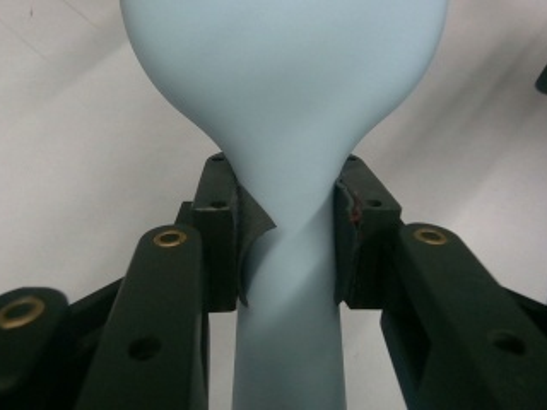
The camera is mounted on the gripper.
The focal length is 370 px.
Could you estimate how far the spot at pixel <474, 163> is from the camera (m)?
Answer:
0.198 metres
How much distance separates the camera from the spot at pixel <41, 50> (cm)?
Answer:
18.4 centimetres
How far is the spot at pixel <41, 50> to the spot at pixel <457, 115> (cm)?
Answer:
22.2 centimetres
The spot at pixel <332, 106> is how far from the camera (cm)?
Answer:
7.7 centimetres
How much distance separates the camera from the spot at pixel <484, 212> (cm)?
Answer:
19.0 centimetres
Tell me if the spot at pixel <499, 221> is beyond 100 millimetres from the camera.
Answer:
yes
